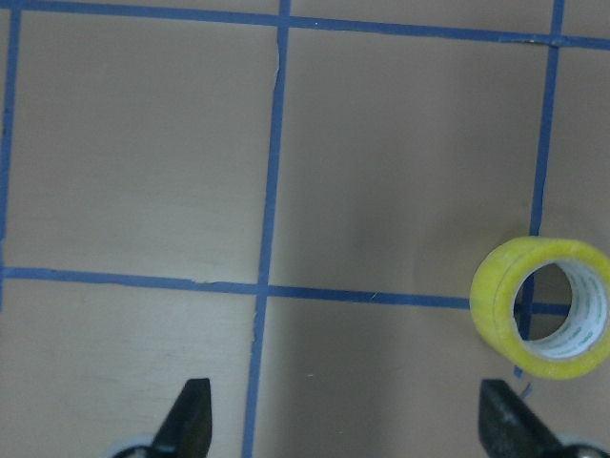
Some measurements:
1. How far away does point (124,108) sit from the point where this was shot?
Roughly 39.3 centimetres.
2. Q: distance between point (344,181) and point (123,393)?
Roughly 27.9 centimetres.
3. Camera distance of point (254,411)?
Roughly 40.5 centimetres.
4. Depth to point (140,166), please.
Roughly 39.6 centimetres.
5. How far is point (344,181) from where the picture was taken?
Roughly 39.8 centimetres.
6. How far does point (144,270) lie from the point of view of this shot?
Roughly 39.9 centimetres.
